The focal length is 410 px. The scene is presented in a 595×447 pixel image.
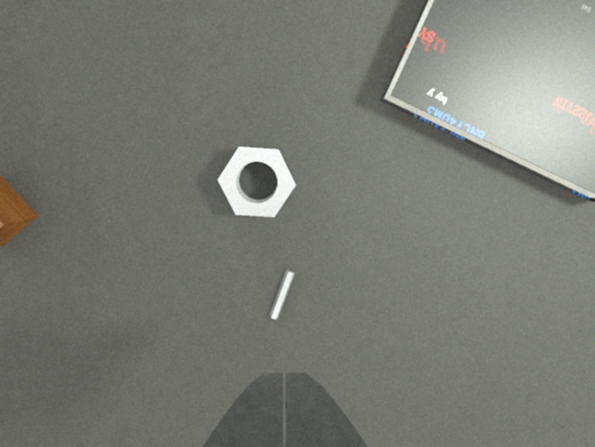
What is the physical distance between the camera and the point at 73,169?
0.808ft

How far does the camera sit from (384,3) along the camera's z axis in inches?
9.45

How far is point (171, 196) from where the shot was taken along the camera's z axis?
25.2 cm

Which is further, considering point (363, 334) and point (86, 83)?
point (363, 334)

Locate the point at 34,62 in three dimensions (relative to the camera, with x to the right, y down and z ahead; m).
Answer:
(-0.152, -0.093, 0.236)

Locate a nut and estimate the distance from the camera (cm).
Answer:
[251, 203], 23.5 cm

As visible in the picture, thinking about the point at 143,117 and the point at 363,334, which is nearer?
the point at 143,117

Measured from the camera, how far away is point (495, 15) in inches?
8.73

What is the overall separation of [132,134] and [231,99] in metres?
0.06

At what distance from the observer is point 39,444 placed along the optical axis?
274mm

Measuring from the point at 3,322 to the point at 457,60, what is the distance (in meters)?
0.32

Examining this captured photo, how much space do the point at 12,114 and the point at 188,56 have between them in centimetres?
10.9

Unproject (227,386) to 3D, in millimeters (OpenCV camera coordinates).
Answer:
(-47, 110, 274)

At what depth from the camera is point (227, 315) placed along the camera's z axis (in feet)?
0.87

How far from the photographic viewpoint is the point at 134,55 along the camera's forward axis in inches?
9.36

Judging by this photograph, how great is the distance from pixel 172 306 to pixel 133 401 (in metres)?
0.07

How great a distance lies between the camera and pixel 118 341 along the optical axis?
0.27 metres

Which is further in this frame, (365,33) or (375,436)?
(375,436)
